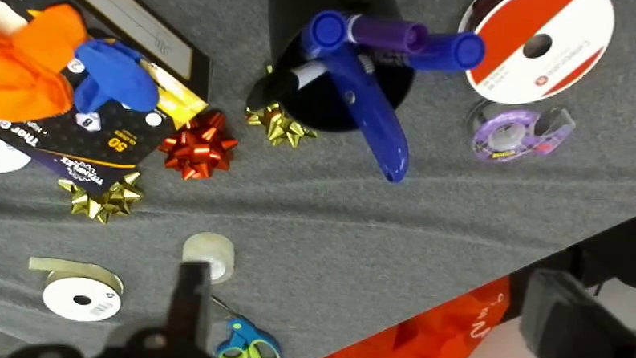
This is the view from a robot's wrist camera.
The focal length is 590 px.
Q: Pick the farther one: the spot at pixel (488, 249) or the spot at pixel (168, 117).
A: The spot at pixel (488, 249)
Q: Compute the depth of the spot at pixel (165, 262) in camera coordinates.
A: 62.4 centimeters
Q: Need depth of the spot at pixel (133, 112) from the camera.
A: 40.9 centimeters
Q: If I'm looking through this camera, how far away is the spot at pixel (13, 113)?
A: 38.6 centimeters
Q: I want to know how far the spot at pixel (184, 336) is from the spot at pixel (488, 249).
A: 58.3 centimeters
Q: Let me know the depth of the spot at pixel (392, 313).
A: 73.4 centimeters
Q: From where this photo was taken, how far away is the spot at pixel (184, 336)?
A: 11.4 centimeters
